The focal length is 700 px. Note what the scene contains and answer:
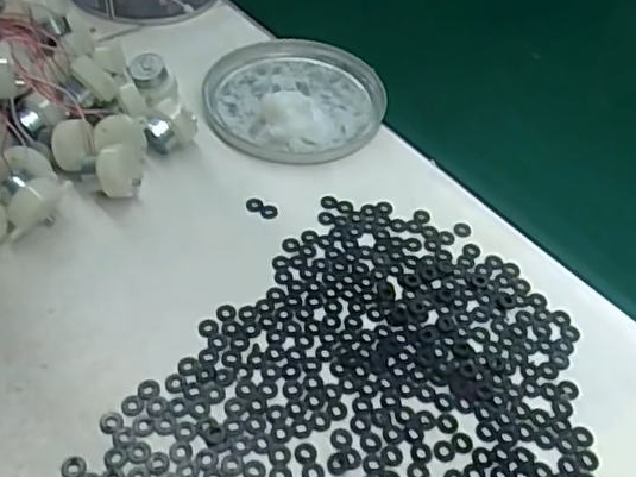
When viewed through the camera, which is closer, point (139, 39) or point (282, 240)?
point (282, 240)

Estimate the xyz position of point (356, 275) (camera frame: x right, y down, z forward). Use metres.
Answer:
(0.022, 0.021, 0.407)

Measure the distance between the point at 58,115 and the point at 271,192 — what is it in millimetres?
140

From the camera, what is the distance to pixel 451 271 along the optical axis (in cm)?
41.5

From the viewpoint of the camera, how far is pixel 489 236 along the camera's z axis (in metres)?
0.440

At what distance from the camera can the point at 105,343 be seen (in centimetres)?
36.6

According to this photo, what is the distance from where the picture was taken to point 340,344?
0.376 m

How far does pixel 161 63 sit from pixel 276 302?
0.194m

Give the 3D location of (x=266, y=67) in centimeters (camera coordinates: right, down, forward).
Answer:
(-3.9, -13.0, 53.0)

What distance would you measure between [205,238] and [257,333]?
74 millimetres

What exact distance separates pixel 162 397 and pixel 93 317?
0.065 m

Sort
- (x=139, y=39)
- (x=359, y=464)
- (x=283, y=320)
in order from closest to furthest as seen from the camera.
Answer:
(x=359, y=464) < (x=283, y=320) < (x=139, y=39)

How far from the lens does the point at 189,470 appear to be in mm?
323

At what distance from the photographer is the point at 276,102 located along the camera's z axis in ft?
1.587

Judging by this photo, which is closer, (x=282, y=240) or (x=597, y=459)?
(x=597, y=459)

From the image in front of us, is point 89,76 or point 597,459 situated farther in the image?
point 89,76

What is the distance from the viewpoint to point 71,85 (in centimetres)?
42.9

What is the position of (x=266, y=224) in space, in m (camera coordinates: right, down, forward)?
(-0.031, -0.009, 0.429)

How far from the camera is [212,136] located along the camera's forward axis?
47.3cm

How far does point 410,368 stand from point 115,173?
20.2 centimetres

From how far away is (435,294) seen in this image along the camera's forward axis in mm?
403

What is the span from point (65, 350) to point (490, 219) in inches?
10.48

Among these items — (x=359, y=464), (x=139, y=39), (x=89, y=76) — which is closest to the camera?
(x=359, y=464)
